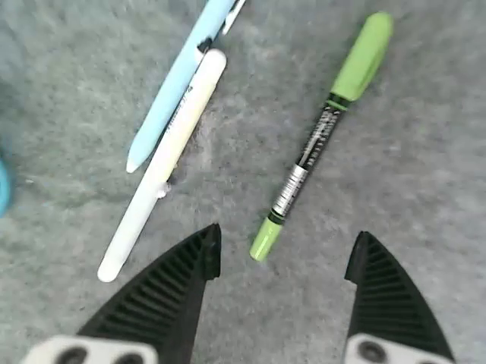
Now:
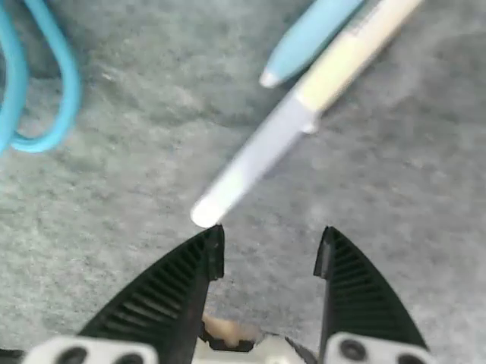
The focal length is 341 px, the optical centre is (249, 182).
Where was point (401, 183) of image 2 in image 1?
[245, 224]
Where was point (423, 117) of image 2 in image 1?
[240, 176]
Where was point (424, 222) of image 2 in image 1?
[275, 253]
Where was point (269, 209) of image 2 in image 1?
hidden
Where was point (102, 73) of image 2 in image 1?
[26, 180]
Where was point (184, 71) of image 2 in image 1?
[79, 170]
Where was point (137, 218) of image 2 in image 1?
[62, 285]
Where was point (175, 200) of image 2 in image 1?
[86, 265]
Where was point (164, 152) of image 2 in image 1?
[73, 228]
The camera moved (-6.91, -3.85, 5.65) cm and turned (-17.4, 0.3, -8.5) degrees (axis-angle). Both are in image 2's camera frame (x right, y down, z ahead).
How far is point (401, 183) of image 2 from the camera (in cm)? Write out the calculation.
Same point in image 1: (245, 224)
Lens distortion: small
With the camera's turn undone = (245, 224) rotated by (17.4, -0.3, 8.5) degrees = (245, 119)
Parallax in x = 245 - 401 = -156 px
Pixels from centre = 245 - 249 = -4 px
Depth = (focal length * move right - pixels from centre * move ahead) / parallax = (341 * (-6.91) - (-4) * 5.65) / (-156) = (-2356.31 - (-22.6)) / (-156) = -2333.71 / (-156) = 15.0 cm
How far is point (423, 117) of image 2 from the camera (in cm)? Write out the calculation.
Same point in image 1: (240, 176)
Lens distortion: small
With the camera's turn undone = (240, 176) rotated by (17.4, -0.3, 8.5) degrees = (247, 67)
Parallax in x = 247 - 423 = -176 px
Pixels from centre = 247 - 249 = -2 px
Depth = (focal length * move right - pixels from centre * move ahead) / parallax = (341 * (-6.91) - (-2) * 5.65) / (-176) = (-2356.31 - (-11.3)) / (-176) = -2345.01 / (-176) = 13.3 cm
